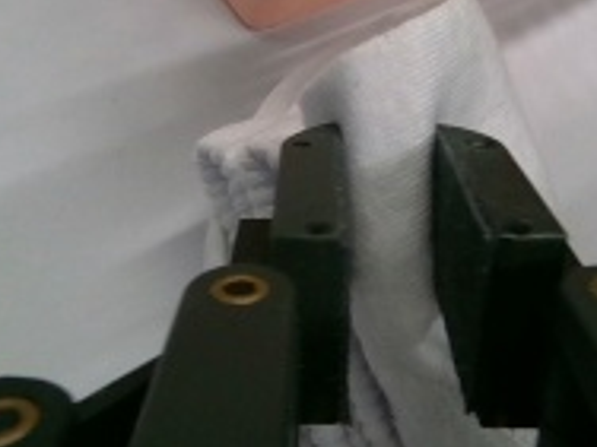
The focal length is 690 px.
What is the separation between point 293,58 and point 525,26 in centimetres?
9.2

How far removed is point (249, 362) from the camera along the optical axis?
63mm

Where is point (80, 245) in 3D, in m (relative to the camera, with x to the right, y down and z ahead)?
(-0.042, 0.004, 0.136)

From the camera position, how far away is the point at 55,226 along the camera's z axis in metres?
0.14

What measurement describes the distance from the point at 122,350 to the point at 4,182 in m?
0.04

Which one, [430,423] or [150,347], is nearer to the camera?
[430,423]

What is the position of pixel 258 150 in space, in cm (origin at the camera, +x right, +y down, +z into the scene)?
(-0.6, -1.2, 11.2)

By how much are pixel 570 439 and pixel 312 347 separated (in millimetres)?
28

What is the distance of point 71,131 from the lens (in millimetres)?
144

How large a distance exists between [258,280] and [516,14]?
18.4 cm

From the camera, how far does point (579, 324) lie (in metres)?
0.07

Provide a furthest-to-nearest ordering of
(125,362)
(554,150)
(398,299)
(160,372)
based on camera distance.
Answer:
(554,150), (125,362), (398,299), (160,372)

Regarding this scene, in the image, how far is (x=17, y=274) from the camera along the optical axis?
129 mm

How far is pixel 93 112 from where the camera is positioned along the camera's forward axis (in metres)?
0.15

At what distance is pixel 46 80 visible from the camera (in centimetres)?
14.7

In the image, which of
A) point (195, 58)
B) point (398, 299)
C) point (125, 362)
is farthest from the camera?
point (195, 58)

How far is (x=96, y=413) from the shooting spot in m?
0.07

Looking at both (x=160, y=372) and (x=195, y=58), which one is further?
(x=195, y=58)

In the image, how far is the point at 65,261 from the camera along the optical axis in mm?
133

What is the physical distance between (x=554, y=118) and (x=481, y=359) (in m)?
0.15

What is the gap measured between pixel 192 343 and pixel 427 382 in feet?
0.14

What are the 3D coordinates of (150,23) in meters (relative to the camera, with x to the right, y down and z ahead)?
(-0.036, -0.048, 0.164)

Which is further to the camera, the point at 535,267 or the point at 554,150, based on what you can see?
the point at 554,150
